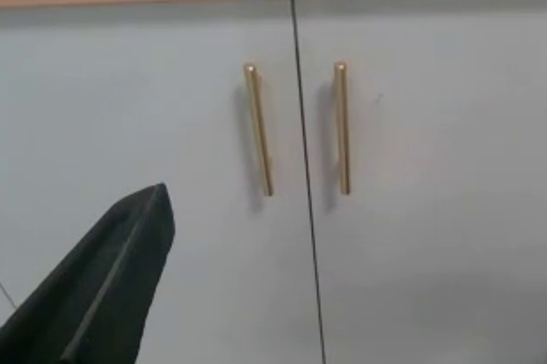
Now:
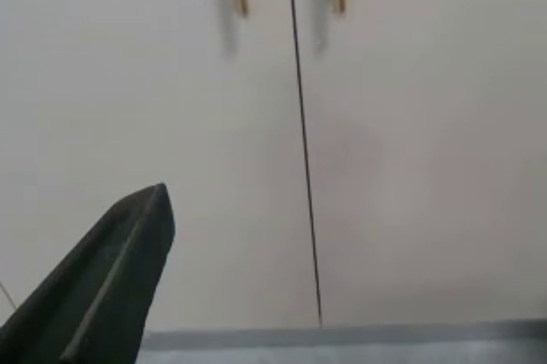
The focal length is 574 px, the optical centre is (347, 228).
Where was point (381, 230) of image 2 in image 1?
[379, 331]
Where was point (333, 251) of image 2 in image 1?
[338, 346]
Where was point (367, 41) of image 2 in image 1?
[367, 204]
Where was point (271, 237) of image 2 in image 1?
[286, 337]
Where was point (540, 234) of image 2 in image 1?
[514, 333]
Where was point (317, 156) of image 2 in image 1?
[326, 281]
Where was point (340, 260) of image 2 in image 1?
[344, 353]
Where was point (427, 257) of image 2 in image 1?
[418, 350]
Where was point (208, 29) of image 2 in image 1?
[238, 197]
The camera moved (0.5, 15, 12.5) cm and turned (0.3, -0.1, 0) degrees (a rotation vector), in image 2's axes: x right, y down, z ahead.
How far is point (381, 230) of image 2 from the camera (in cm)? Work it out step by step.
Match in image 1: (379, 331)
Lens distortion: small
Without the rotation = (379, 331) rotated by (-0.3, 0.1, 0) degrees = (380, 334)
Parallax in y = 334 - 230 = 104 px
Pixels from centre = 334 - 228 = 106 px
Depth = (focal length * move down - pixels from centre * move ahead) / parallax = (574 * 15 - 106 * 12.5) / 104 = (8610 - 1325) / 104 = 7285 / 104 = 70.0 cm
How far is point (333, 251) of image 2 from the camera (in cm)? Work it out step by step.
Match in image 1: (338, 346)
Lens distortion: small
Without the rotation = (338, 346) rotated by (-0.3, 0.1, 0) degrees = (339, 349)
Parallax in y = 349 - 251 = 98 px
Pixels from centre = 349 - 228 = 121 px
Depth = (focal length * move down - pixels from centre * move ahead) / parallax = (574 * 15 - 121 * 12.5) / 98 = (8610 - 1512.5) / 98 = 7097.5 / 98 = 72.4 cm
